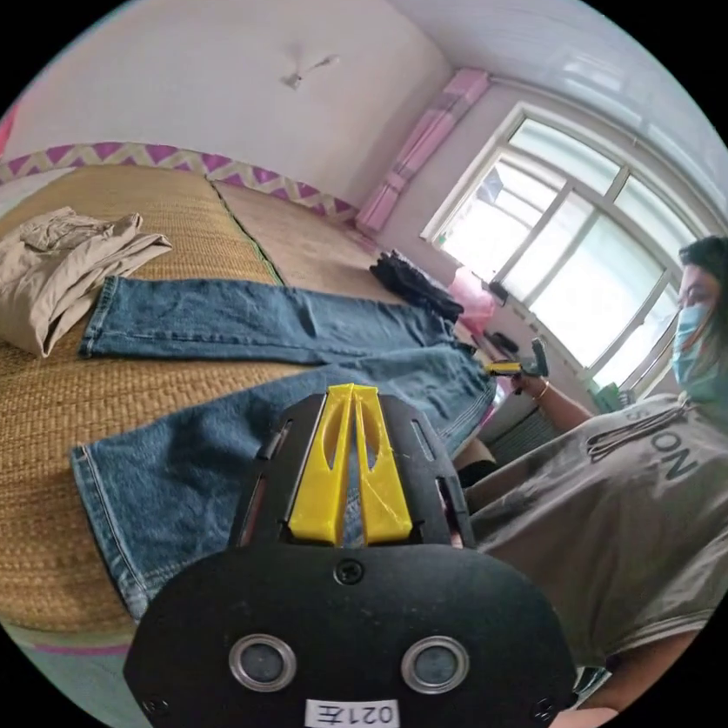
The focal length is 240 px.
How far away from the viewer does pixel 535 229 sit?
5.702 feet

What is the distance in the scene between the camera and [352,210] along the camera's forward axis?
2.54 meters

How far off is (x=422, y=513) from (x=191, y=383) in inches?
12.52

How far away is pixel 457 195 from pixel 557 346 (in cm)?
172.9

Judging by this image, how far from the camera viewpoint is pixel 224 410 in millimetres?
245

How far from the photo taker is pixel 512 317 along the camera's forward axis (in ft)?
6.28

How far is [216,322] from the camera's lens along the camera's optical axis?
0.37m

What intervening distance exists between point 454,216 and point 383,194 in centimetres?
76.6

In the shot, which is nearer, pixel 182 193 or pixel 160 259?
pixel 160 259

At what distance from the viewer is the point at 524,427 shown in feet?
5.36

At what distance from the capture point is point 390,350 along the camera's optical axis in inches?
26.47

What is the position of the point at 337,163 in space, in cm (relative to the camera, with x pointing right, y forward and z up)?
(-25.5, 202.2, 204.7)

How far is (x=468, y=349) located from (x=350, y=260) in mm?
750

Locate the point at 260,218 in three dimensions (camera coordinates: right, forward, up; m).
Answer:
(-0.512, 1.059, 0.741)

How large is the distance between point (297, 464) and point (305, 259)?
0.93 m

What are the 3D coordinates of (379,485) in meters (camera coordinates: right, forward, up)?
(0.005, 0.071, -0.038)

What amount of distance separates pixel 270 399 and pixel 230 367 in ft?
0.30

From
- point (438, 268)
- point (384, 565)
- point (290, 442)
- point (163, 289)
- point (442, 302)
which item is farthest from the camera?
point (438, 268)

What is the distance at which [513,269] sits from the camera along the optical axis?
194.5 centimetres

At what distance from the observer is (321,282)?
768mm

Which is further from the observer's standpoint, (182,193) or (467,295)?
(467,295)

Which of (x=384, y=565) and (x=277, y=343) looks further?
(x=277, y=343)

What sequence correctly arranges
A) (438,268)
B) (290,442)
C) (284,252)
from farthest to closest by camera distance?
(438,268) → (284,252) → (290,442)
